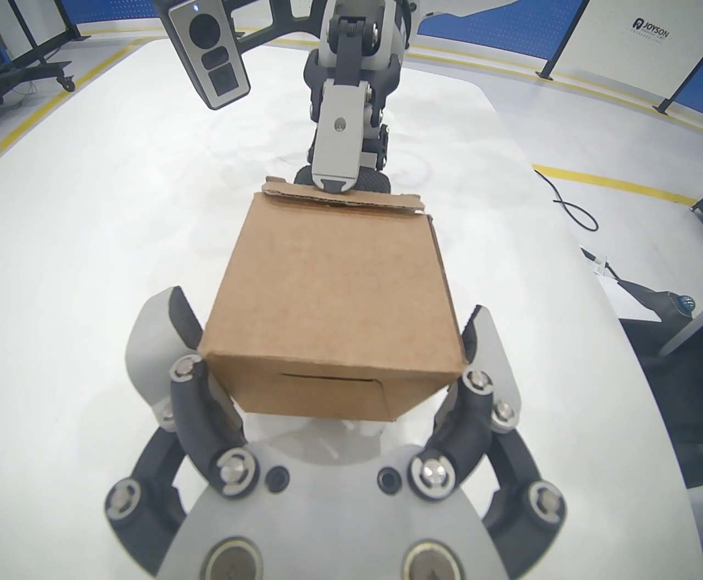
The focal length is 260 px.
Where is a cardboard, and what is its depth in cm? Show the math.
Position in the image: (333, 317)
Endpoints: (219, 289), (455, 319)
Size in the image = √((455 - 219)² + (319 - 289)²) = 238 px
True size ≈ 8.4 cm
Distance = focal length × true size / size in the image = 260 × 8.4 / 238 = 9.2 cm
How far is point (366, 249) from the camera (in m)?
0.106
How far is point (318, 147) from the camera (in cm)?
11.8
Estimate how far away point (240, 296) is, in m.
0.089
